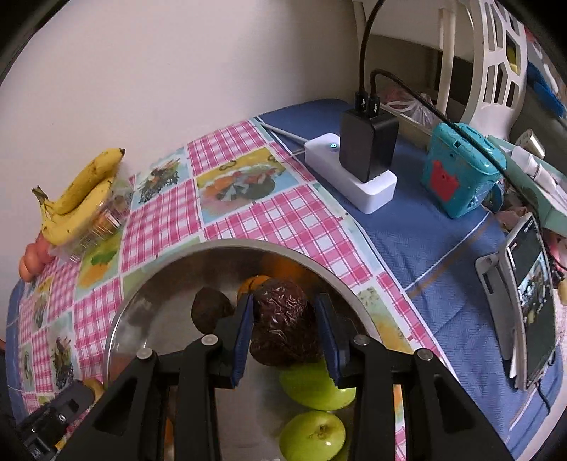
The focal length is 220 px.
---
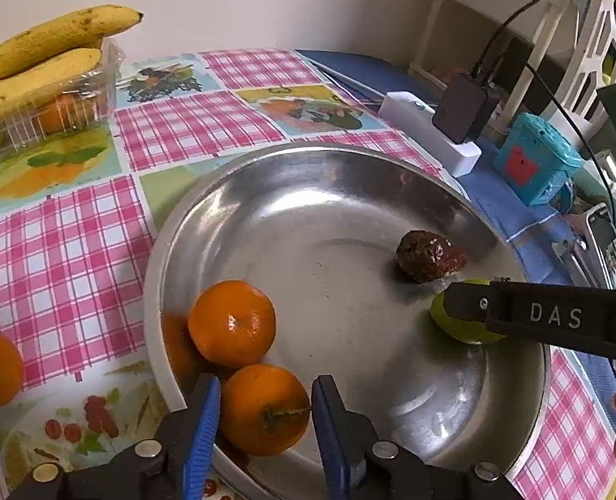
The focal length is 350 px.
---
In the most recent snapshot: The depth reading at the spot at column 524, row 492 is 13.8 centimetres.
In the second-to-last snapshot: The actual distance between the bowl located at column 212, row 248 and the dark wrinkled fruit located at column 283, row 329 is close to 9.7 centimetres.
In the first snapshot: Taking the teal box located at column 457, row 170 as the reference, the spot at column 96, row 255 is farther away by 8.8 centimetres.
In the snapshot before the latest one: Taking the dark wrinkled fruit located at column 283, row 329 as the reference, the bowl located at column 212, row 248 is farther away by 6.5 centimetres.
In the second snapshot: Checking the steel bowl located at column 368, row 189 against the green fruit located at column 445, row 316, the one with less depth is the green fruit.
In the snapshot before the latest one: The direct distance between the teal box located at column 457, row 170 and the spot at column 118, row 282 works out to 39.1 centimetres.
